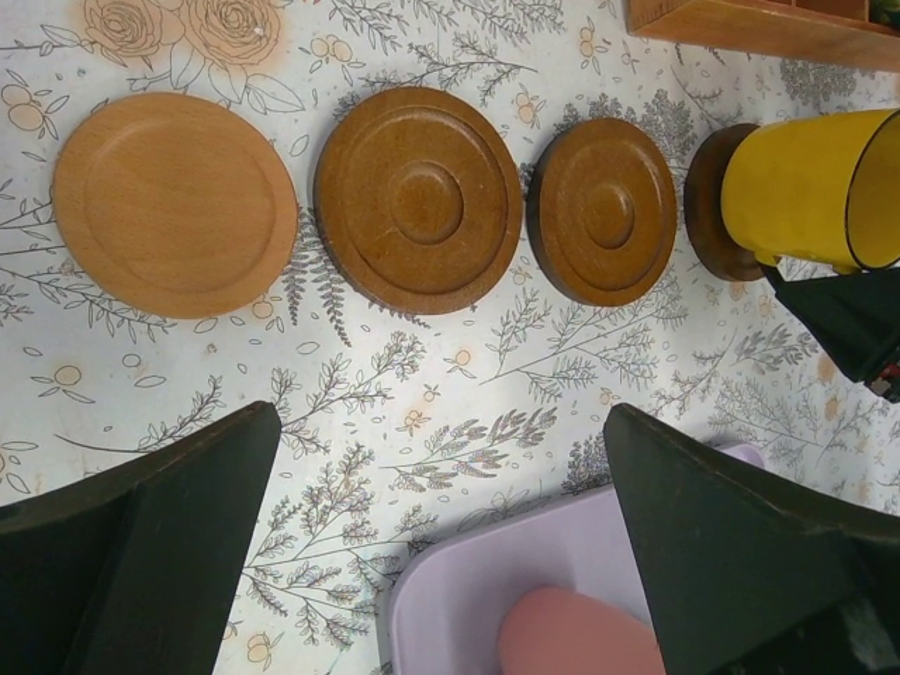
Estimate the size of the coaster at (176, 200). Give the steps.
Actual size ≈ 8.8 cm
Opposite edges: (175, 94), (175, 317)
Size in pixels = 317 - 94 = 223 px
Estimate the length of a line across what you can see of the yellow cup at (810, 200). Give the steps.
Actual size ≈ 8.0 cm
Opposite edges: (810, 120), (810, 259)
Size in pixels = 259 - 120 = 139 px
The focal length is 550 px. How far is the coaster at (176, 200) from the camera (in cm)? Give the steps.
Distance = focal length × actual size / size in pixels = 550 × 8.8 / 223 = 21.7 cm
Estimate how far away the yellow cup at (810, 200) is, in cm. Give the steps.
Distance = focal length × actual size / size in pixels = 550 × 8.0 / 139 = 31.7 cm
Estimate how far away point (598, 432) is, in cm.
34.4
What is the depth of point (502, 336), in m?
0.304
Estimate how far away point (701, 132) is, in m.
0.366
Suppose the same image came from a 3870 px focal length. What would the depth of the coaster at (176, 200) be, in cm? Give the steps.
Distance = focal length × actual size / size in pixels = 3870 × 8.8 / 223 = 152.7 cm
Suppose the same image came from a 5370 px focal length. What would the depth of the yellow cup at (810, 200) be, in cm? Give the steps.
Distance = focal length × actual size / size in pixels = 5370 × 8.0 / 139 = 309.1 cm
